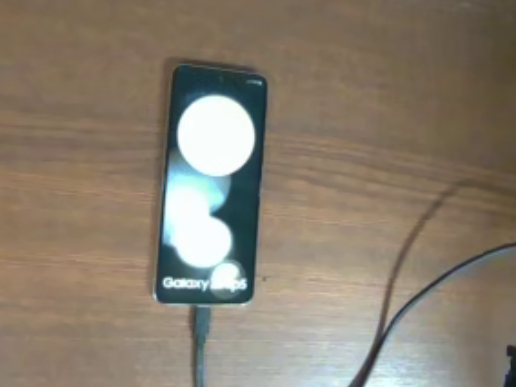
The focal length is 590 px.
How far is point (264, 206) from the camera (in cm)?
43.2
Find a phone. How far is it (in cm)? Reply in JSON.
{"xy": [217, 124], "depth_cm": 41.9}
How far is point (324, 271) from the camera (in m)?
0.443
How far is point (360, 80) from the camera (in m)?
0.465
